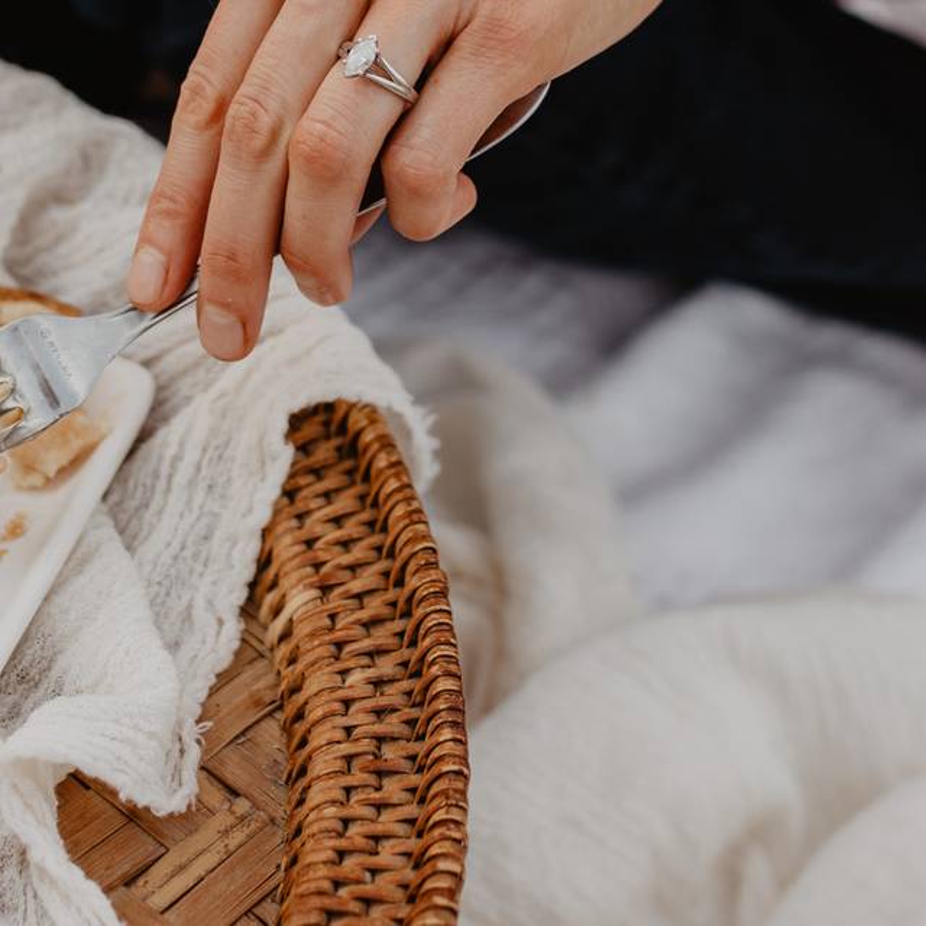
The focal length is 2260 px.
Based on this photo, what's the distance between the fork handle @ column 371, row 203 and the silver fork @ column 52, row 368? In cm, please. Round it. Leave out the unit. 9
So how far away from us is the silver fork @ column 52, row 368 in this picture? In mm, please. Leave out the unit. 544
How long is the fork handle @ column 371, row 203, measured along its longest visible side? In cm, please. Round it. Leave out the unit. 12
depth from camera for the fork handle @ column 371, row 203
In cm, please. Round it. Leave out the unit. 53
